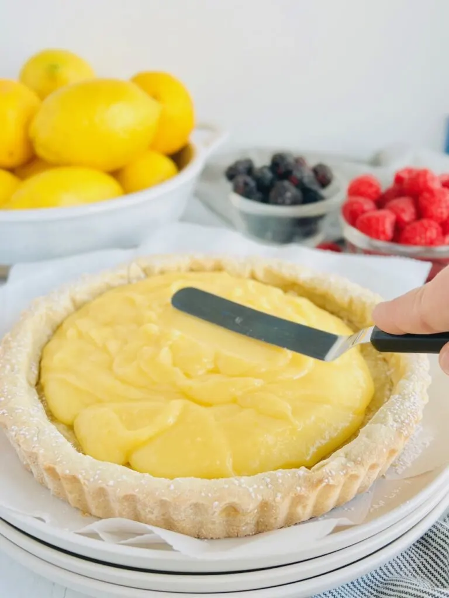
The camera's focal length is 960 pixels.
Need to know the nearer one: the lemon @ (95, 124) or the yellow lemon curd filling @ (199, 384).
yellow lemon curd filling
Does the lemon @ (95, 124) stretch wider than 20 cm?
no
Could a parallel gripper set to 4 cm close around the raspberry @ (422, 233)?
yes
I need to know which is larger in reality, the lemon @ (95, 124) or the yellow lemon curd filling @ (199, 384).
yellow lemon curd filling
